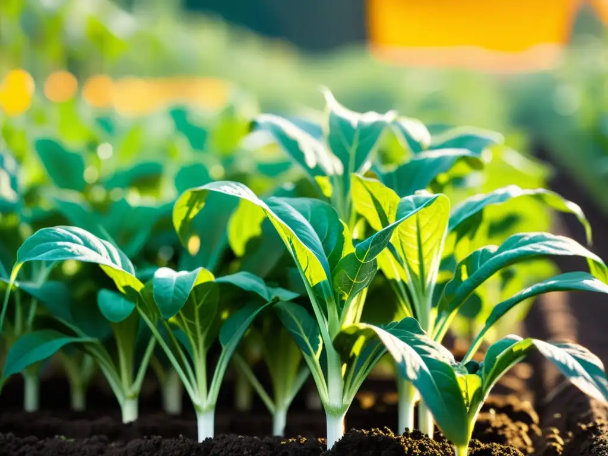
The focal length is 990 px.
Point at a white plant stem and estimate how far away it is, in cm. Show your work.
Location: (406, 405)
Endpoints: (405, 431), (406, 380)
Size in pixels = √((406 − 405)² + (431 − 380)²) = 51 px
True size ≈ 4.5 cm
Distance from the camera = focal length × true size / size in pixels = 990 × 4.5 / 51 = 87.4 cm
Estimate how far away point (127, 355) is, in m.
0.93
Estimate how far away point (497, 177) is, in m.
1.21
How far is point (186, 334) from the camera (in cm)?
87.6
